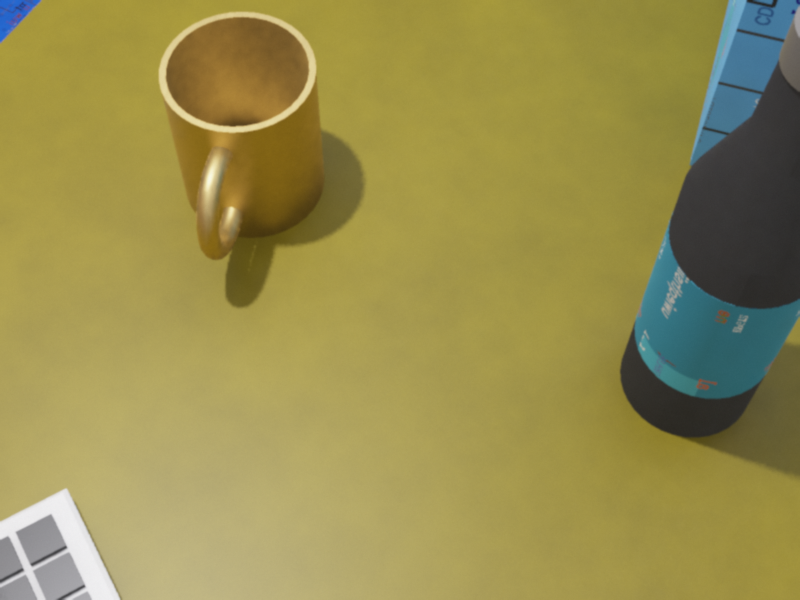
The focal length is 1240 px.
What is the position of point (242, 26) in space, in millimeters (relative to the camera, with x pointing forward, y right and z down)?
(573, -73, -127)

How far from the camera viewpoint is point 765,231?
422 mm

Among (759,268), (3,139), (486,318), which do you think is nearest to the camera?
(759,268)

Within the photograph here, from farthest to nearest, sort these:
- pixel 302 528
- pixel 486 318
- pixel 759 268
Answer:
pixel 486 318 > pixel 302 528 > pixel 759 268

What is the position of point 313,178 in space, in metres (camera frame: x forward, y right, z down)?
(0.595, -0.042, -0.059)

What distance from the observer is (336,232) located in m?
0.607

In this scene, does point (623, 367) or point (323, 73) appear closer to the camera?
point (623, 367)

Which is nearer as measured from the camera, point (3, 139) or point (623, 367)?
point (623, 367)

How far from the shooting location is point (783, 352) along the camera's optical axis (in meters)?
0.574

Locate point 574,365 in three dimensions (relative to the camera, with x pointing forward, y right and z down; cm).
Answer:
(57.0, 8.1, 3.0)

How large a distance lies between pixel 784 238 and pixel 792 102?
0.188 ft

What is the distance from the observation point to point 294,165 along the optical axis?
57.0 centimetres

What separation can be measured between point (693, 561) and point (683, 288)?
0.426 ft

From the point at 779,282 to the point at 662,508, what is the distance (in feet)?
0.456

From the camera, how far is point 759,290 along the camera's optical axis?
1.450ft

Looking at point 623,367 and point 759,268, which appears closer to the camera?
point 759,268

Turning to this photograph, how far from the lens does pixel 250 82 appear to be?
0.607 m

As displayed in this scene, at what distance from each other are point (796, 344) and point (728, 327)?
0.413 feet

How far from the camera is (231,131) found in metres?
0.533

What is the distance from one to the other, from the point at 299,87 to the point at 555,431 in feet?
0.667

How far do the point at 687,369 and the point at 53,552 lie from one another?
270mm

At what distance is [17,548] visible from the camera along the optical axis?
510 millimetres

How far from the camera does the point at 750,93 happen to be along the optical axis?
1.879 feet
